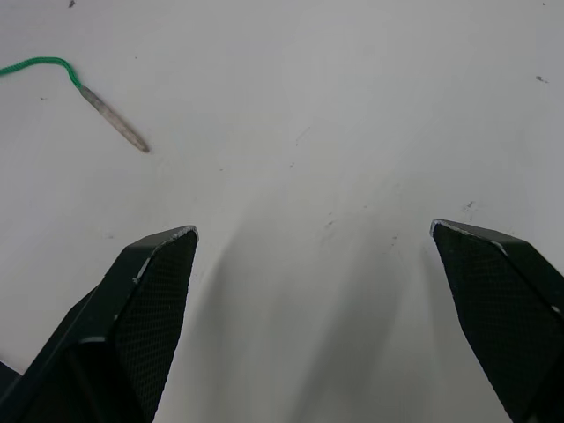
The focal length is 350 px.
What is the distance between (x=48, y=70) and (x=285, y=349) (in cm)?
18.5

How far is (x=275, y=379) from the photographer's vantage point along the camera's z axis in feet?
0.361

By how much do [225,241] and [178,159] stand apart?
4.5 cm

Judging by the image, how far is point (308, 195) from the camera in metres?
0.135

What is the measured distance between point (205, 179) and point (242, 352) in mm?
68

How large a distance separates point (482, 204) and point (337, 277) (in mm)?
62

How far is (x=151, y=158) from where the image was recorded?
14.9 cm

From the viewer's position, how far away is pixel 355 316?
4.54 inches

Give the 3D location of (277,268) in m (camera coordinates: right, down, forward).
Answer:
(-0.002, 0.021, 0.124)

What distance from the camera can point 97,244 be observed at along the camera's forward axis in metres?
0.132

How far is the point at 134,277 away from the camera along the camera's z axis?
0.064m

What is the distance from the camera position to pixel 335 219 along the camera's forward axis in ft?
0.425

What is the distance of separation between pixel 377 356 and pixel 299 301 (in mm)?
31

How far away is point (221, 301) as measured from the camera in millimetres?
120

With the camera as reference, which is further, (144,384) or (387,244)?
(387,244)

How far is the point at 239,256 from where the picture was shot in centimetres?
12.6

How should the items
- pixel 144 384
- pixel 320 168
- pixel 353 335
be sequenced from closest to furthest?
pixel 144 384 < pixel 353 335 < pixel 320 168

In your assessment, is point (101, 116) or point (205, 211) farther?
point (101, 116)

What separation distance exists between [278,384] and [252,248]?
46 millimetres

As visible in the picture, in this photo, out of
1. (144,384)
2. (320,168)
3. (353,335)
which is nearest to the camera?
(144,384)

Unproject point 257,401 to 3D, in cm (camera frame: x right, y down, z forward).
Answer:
(-0.7, 6.1, 10.7)

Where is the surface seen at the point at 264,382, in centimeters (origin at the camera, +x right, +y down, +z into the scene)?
(-0.5, 5.6, 11.0)
